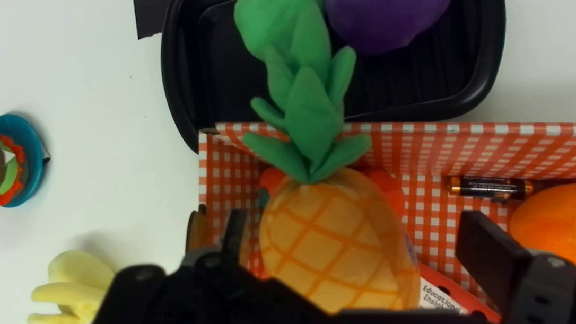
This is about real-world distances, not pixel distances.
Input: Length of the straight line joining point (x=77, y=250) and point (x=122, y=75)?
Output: Close to 18.3 cm.
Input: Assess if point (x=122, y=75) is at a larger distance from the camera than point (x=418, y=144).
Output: yes
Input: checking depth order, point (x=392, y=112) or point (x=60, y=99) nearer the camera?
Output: Point (x=392, y=112) is in front.
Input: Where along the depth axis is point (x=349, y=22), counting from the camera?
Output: That's 26.4 cm.
